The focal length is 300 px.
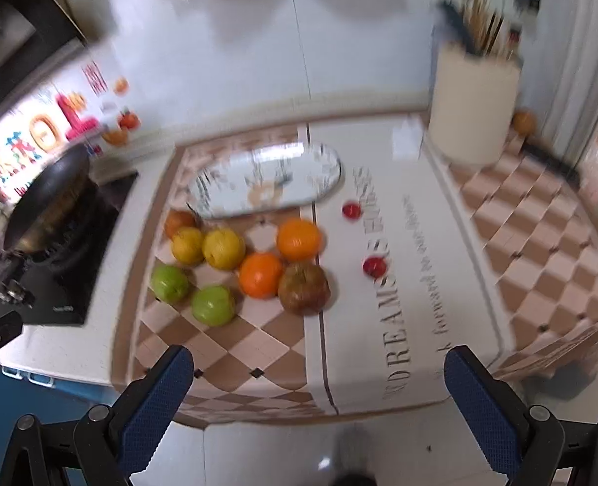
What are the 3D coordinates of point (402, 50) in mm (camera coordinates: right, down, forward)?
(211, -412, 525)

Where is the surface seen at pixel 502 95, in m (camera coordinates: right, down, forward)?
(0.316, -0.241, 0.361)

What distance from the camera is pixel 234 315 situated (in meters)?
0.398

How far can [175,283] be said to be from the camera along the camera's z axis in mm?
404

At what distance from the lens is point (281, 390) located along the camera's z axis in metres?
0.335

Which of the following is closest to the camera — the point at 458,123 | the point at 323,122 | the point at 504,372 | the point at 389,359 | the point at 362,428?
the point at 389,359

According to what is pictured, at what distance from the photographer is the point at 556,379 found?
2.193 feet

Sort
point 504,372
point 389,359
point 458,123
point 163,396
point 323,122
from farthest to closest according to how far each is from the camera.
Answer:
point 323,122
point 458,123
point 504,372
point 389,359
point 163,396

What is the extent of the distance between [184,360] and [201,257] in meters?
0.363

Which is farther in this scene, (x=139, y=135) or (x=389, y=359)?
(x=139, y=135)

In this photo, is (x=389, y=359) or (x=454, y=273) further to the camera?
(x=454, y=273)

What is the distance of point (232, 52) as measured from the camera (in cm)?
52.6

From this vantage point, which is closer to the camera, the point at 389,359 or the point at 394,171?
the point at 389,359

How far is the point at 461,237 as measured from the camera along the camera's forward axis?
40.5cm

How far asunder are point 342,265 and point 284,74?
0.435 meters

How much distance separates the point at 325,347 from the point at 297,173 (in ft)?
1.026

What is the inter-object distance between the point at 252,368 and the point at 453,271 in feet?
0.966

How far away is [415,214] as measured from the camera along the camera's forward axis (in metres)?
0.445

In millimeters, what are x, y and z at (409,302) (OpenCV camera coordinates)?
(141, 75, 364)

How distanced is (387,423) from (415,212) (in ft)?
2.726

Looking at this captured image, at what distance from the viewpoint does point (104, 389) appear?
0.395m

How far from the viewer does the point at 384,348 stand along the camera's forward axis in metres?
0.336

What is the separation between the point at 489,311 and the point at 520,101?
589 millimetres
